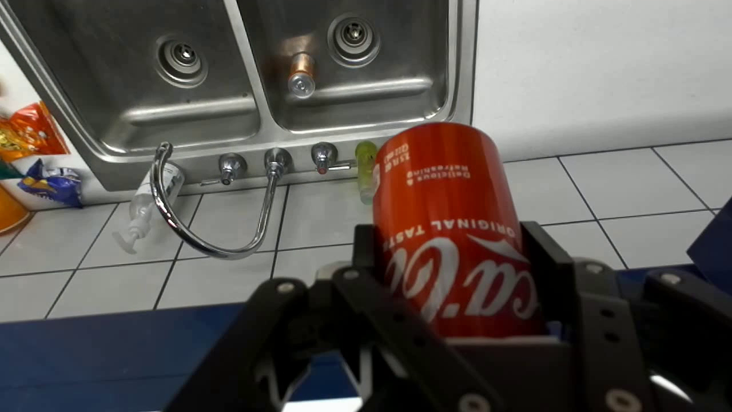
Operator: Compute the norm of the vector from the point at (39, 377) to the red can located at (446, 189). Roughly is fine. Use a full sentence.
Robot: Measured in 3D, the distance from the point at (39, 377) to the red can located at (446, 189) is 12 inches.
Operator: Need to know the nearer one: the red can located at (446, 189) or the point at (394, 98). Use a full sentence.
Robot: Between the red can located at (446, 189) and the point at (394, 98), the lens is nearest to the red can located at (446, 189).
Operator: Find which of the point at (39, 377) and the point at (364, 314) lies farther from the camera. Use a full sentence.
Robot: Comparing how far the point at (39, 377) and the point at (364, 314) are from the camera, the farther is the point at (39, 377).
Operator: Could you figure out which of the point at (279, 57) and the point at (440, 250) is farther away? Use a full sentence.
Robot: Comparing the point at (279, 57) with the point at (440, 250), the object at greater depth is the point at (279, 57).
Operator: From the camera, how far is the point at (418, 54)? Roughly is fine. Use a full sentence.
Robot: The camera's distance to the point at (418, 54) comes out to 34 inches.
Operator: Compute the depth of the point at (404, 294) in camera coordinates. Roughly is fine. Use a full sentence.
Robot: Relative to the camera, the point at (404, 294) sits at a depth of 5 inches.
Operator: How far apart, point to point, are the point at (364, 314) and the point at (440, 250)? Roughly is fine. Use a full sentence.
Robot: The actual distance between the point at (364, 314) and the point at (440, 250) is close to 2 inches.
